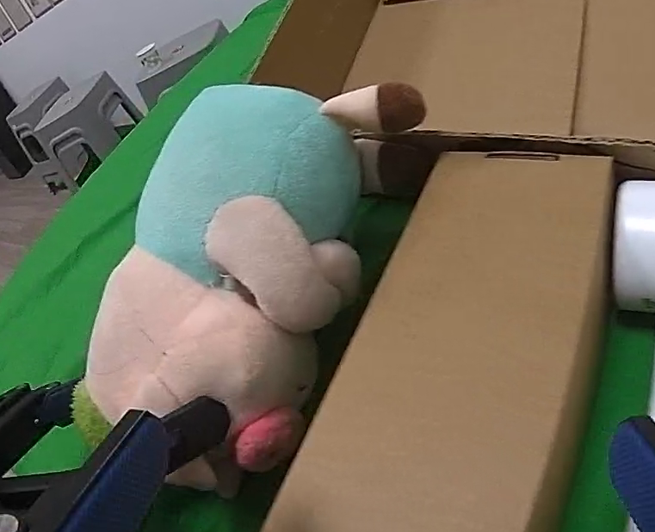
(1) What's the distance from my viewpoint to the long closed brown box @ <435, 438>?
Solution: About 5.7 inches from the camera.
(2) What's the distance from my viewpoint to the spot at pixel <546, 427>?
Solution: About 5.2 inches from the camera.
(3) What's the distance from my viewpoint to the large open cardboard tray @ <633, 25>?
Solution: About 9.7 inches from the camera.
